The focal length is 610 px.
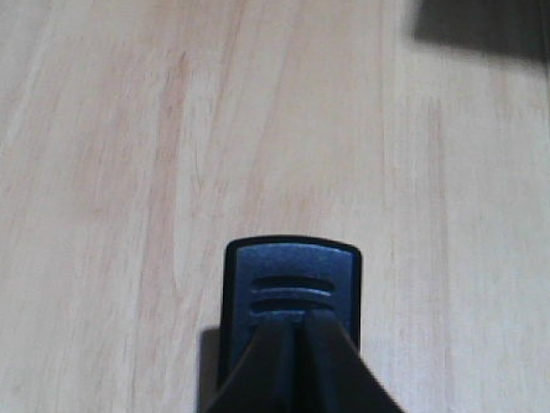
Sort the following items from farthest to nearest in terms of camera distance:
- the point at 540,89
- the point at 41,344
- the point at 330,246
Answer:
1. the point at 540,89
2. the point at 41,344
3. the point at 330,246

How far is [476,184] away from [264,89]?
9.6 cm

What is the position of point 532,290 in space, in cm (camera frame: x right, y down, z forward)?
(9.8, 3.2, 23.0)

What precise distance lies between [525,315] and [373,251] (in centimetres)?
6.1

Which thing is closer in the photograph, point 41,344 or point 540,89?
point 41,344

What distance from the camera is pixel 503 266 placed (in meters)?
0.234

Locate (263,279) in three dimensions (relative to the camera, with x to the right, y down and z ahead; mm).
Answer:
(-3, 17, 141)

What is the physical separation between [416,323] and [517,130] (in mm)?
97

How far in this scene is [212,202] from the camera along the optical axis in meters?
0.235

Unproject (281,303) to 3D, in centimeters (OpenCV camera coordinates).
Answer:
(0.2, 2.2, 13.7)

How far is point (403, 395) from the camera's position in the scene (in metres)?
0.211

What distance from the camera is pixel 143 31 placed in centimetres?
27.0

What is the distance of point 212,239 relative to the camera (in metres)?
0.230

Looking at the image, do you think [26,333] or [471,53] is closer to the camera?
[26,333]

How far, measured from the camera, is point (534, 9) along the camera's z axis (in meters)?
0.284

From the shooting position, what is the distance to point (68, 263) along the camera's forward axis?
22.5 cm

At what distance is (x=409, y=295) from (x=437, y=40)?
121mm

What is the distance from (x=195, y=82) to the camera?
0.848ft

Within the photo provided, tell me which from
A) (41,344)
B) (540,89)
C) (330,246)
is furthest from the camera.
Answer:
(540,89)

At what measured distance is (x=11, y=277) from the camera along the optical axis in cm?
22.2

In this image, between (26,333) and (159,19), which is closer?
(26,333)

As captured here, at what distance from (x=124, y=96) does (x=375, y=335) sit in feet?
0.457

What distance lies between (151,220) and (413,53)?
13.6 cm
